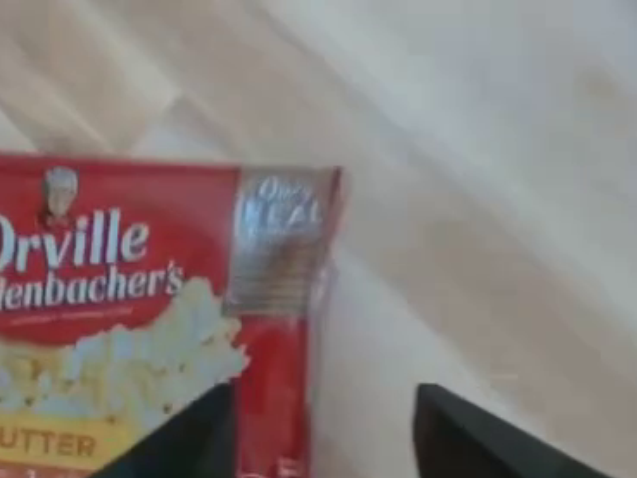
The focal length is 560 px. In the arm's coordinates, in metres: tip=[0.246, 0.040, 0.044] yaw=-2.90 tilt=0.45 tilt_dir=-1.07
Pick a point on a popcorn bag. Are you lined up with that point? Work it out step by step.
Popcorn bag: at (37, 292)
Spot straight below the gripper: (338, 391)
Error right in the picture ≈ -0.084 m
Error up in the picture ≈ 0.029 m
Picture right, in the arm's axes = (cos(yaw), sin(yaw)) = (cos(-2.90), sin(-2.90)) = (-0.971, -0.239)
Picture up, in the arm's axes = (-sin(yaw), cos(yaw)) = (0.239, -0.971)
Move = error right × picture right + error up × picture up = -0.084 × (-0.971, -0.239) + 0.029 × (0.239, -0.971) = (0.088, -0.008) m
Goal = tip + move = (0.246, 0.040) + (0.088, -0.008) = (0.334, 0.032) m
Length of the move = √(0.088² + (-0.008)²) = 0.088 m
Lined up (within 0.02 m)? 0.088 ≥ 0.02, so no
